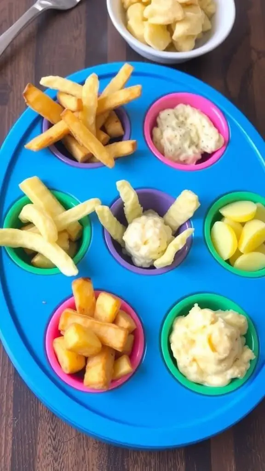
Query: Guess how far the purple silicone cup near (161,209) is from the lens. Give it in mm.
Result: approximately 646 mm
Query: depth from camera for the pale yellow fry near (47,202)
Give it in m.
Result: approximately 0.597 m
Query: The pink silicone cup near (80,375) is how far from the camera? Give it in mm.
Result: approximately 578 mm
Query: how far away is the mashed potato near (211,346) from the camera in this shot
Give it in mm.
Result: approximately 558 mm
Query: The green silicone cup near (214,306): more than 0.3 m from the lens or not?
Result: yes
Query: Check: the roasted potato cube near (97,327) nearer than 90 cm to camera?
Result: yes
